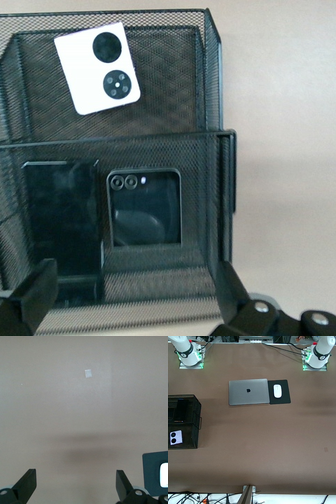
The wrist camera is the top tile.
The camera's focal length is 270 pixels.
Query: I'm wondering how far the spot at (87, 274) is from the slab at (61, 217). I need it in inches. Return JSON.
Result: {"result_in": 2.8}
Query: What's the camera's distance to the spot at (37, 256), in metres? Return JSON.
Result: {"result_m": 0.274}
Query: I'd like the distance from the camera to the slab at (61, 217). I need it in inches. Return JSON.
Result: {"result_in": 10.5}
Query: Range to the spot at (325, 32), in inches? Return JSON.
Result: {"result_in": 15.5}
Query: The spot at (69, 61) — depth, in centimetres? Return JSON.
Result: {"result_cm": 28.7}
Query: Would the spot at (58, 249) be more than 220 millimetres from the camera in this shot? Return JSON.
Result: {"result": true}
